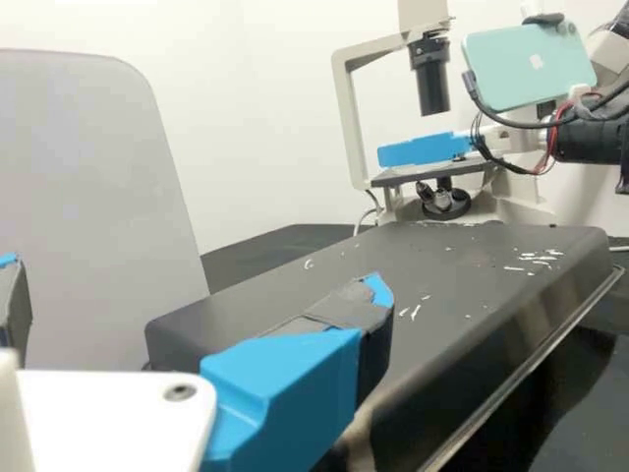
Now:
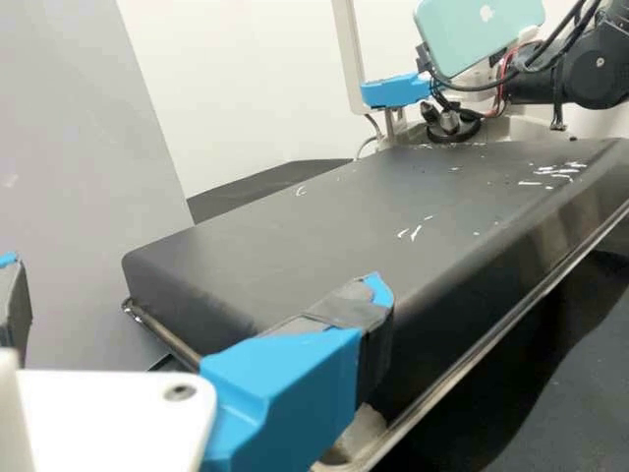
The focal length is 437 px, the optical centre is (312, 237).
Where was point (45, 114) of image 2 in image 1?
[89, 197]
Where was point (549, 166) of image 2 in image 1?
[531, 252]
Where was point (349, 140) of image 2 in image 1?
[348, 206]
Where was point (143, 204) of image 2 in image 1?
[166, 274]
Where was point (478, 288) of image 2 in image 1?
[470, 366]
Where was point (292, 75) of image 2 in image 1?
[296, 146]
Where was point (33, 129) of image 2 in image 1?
[78, 210]
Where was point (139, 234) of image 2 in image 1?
[159, 302]
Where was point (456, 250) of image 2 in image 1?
[451, 331]
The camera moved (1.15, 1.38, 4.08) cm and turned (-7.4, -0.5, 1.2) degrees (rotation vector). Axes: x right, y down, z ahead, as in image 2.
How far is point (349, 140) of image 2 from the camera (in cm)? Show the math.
Same point in image 1: (348, 206)
Lens distortion: small
With the camera's turn undone = (348, 206) rotated by (7.4, 0.5, -1.2) degrees = (351, 148)
Disparity in y = 148 - 140 = 8 px, too small to triangulate
Depth: about 123.1 cm
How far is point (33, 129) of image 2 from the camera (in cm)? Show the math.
Same point in image 1: (78, 210)
Lens distortion: too large to triangulate
Depth: about 33.9 cm
